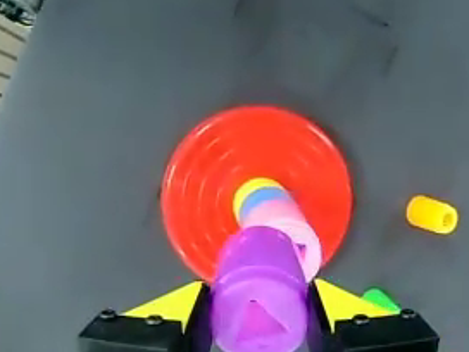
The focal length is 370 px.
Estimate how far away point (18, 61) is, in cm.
28.8
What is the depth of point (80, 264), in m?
0.310
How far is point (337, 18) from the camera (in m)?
0.339
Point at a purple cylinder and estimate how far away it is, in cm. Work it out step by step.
Pixel: (259, 295)
Endpoints: (212, 295), (306, 295)
Apparent size = 306 - 212 = 94 px
True size ~ 3.0 cm
Distance = focal length * true size / apparent size = 370 * 3.0 / 94 = 11.8 cm
